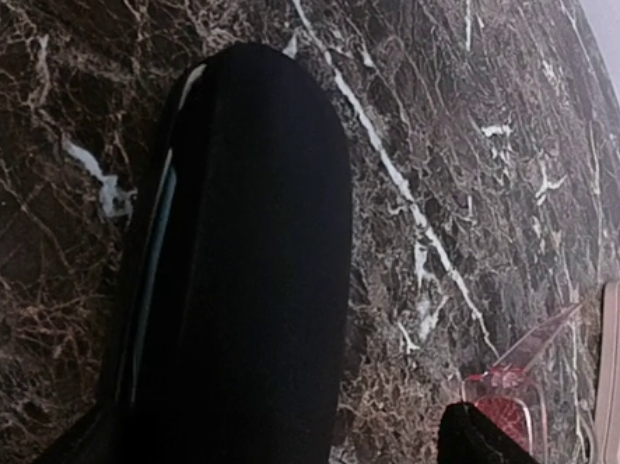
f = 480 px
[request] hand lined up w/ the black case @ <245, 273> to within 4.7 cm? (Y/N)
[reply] Y
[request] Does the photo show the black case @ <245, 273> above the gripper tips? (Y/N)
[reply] Y
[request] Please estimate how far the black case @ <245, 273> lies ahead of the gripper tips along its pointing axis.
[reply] 0.033 m
